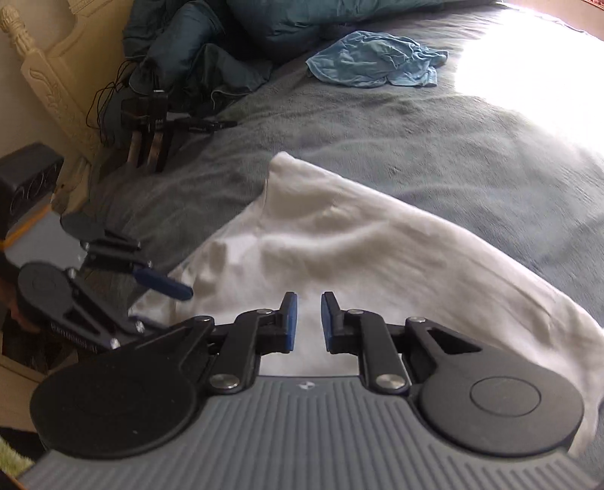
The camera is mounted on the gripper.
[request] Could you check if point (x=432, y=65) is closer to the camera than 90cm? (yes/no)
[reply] Yes.
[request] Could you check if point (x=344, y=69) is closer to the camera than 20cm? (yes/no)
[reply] No.
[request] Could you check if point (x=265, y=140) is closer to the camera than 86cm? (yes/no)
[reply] Yes.
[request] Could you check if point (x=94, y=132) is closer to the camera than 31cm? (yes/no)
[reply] No.
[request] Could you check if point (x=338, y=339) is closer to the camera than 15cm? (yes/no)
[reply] Yes.
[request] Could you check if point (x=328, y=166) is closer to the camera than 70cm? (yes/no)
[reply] Yes.
